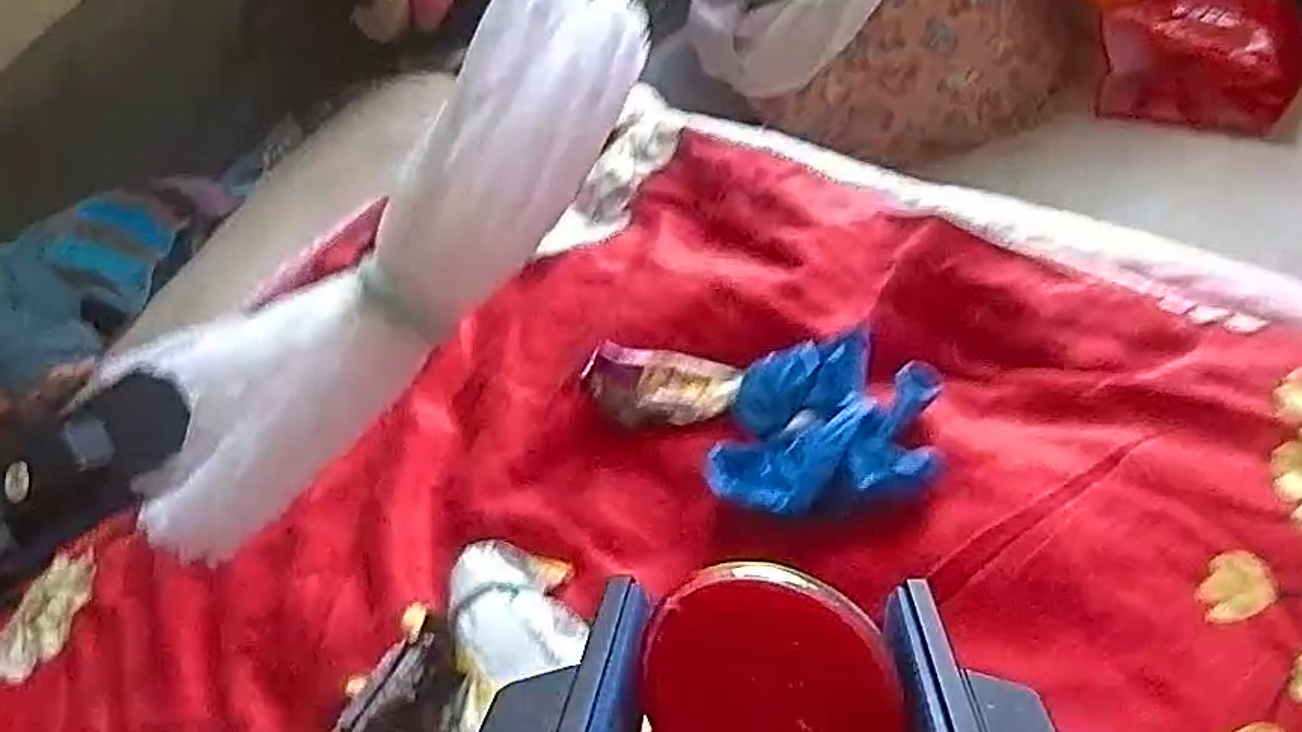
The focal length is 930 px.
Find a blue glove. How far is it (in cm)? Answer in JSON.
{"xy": [828, 428], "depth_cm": 26.6}
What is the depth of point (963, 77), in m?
1.358
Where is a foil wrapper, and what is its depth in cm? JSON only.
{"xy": [657, 386], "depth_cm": 34.9}
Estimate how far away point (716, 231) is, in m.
0.436
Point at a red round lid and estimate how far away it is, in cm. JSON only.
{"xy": [778, 690], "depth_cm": 10.1}
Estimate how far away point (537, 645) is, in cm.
24.9
